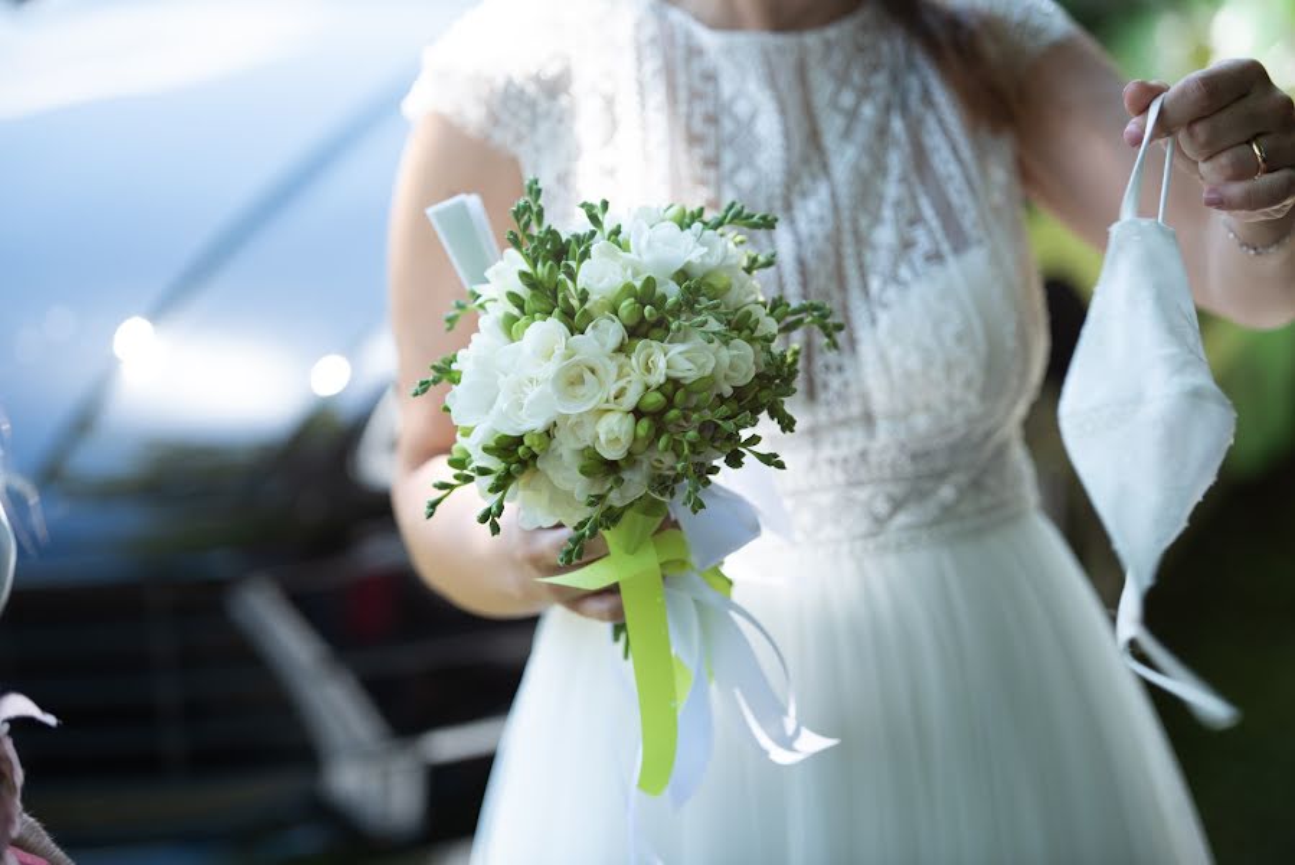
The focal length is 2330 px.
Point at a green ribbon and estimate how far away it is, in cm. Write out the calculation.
Location: (644, 626)
Edges: (633, 511), (661, 790)
Apparent size = √((661 − 633)² + (790 − 511)²) = 280 px
Actual size ≈ 16.2 cm
Distance = focal length × actual size ÷ apparent size = 2330 × 16.2 ÷ 280 = 134.8 cm
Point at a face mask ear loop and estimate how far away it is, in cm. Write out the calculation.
Location: (1138, 166)
Edges: (1135, 218), (1161, 95)
Apparent size = √((1161 − 1135)² + (218 − 95)²) = 126 px
Actual size ≈ 7.0 cm
Distance = focal length × actual size ÷ apparent size = 2330 × 7.0 ÷ 126 = 129.4 cm
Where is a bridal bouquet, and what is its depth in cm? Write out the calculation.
Location: (631, 423)
Edges: (584, 206), (696, 769)
Apparent size = √((696 − 584)² + (769 − 206)²) = 574 px
Actual size ≈ 31.0 cm
Distance = focal length × actual size ÷ apparent size = 2330 × 31.0 ÷ 574 = 125.8 cm
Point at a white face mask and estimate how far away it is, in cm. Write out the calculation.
Location: (1144, 421)
Edges: (1153, 105), (1161, 685)
Apparent size = √((1161 − 1153)² + (685 − 105)²) = 580 px
Actual size ≈ 31.7 cm
Distance = focal length × actual size ÷ apparent size = 2330 × 31.7 ÷ 580 = 127.3 cm
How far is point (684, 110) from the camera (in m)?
1.542
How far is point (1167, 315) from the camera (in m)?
1.282
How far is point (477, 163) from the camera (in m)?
1.498
